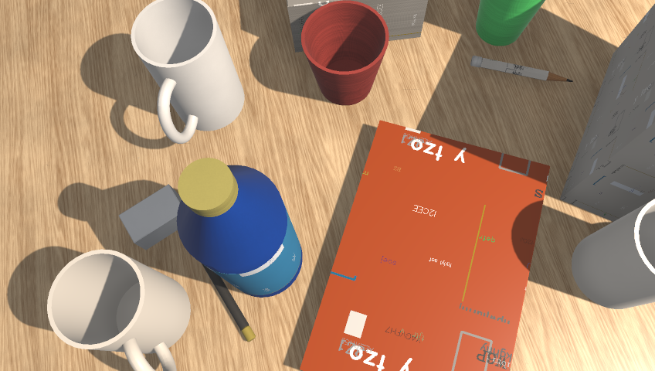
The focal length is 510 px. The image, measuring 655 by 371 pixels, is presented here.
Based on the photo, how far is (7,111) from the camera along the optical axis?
20.66 inches

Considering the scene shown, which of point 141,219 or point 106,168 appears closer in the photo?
point 141,219

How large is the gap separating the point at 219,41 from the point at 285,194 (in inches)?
5.85

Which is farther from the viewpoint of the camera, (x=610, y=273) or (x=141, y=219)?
(x=141, y=219)

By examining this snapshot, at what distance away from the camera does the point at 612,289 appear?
0.397m

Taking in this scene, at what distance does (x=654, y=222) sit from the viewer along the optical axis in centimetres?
40.5

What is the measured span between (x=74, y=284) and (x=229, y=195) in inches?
7.03

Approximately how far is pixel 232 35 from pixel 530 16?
0.297m

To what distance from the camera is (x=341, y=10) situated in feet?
1.533

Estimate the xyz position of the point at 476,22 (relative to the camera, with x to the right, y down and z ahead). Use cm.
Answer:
(15.3, -16.7, 52.6)

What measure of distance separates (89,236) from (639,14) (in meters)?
0.590

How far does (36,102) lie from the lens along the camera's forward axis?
20.75 inches

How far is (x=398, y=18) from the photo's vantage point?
1.639ft

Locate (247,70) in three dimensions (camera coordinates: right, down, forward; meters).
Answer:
(-0.082, -0.118, 0.529)

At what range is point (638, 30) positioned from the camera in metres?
0.460

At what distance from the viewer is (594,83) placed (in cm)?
50.8

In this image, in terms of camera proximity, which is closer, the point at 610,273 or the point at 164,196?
the point at 610,273

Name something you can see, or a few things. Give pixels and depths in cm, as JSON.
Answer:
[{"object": "pencil", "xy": [516, 69], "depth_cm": 50.6}, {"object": "mug", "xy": [194, 79], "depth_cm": 42.3}, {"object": "block", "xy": [152, 217], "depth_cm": 45.0}, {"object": "cup", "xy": [344, 49], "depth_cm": 51.1}]
